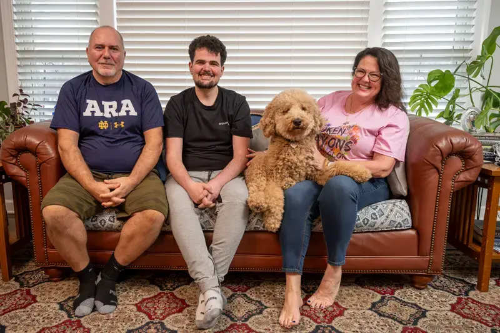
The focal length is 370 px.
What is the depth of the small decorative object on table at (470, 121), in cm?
224.4
